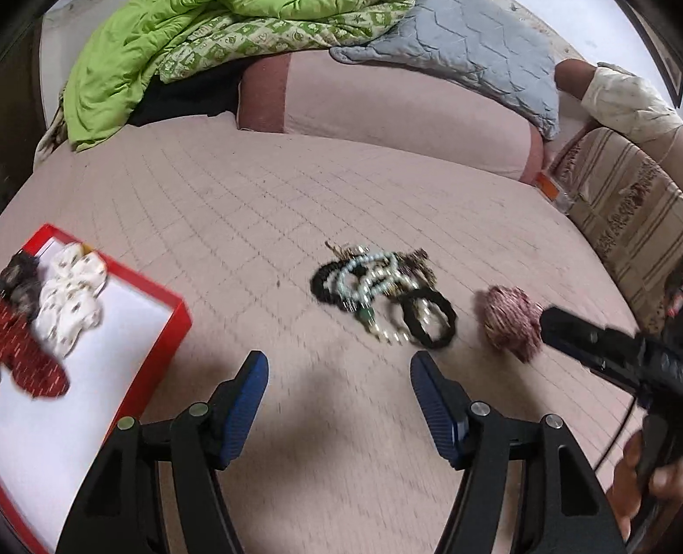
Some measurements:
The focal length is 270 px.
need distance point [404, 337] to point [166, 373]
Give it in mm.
188 mm.
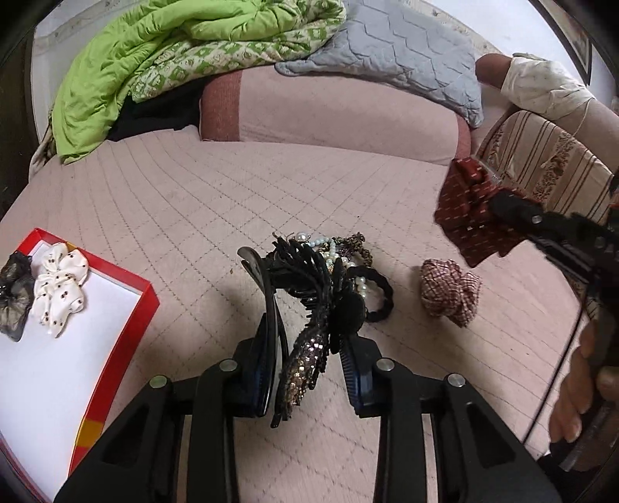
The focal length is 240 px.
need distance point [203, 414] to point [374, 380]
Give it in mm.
56 mm.
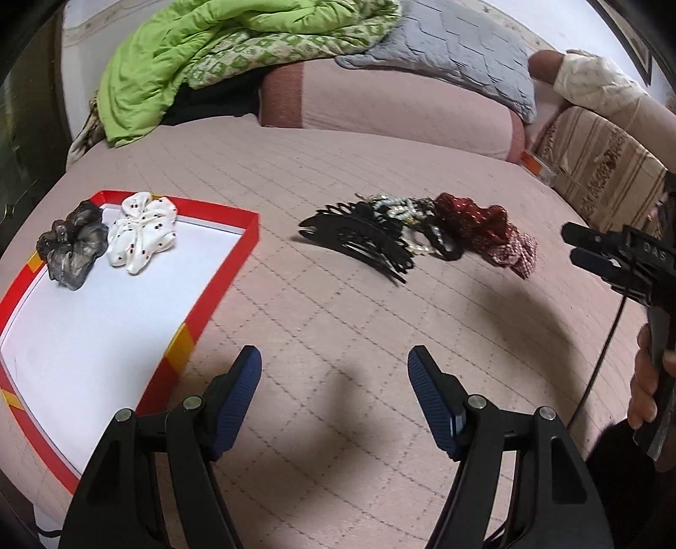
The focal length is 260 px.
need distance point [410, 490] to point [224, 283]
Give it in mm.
196 mm.
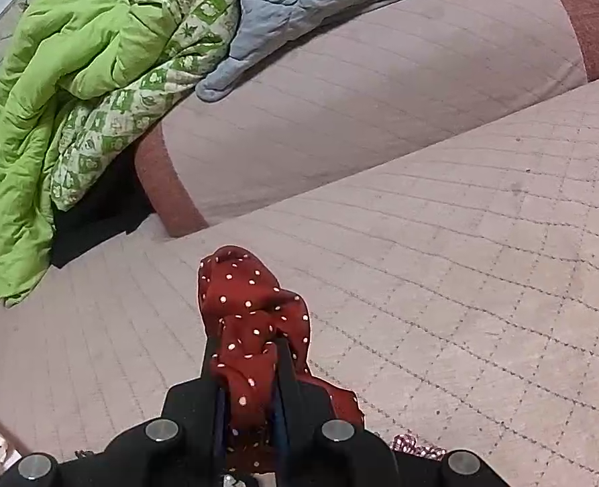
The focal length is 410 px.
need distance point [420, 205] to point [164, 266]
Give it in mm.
351 mm.
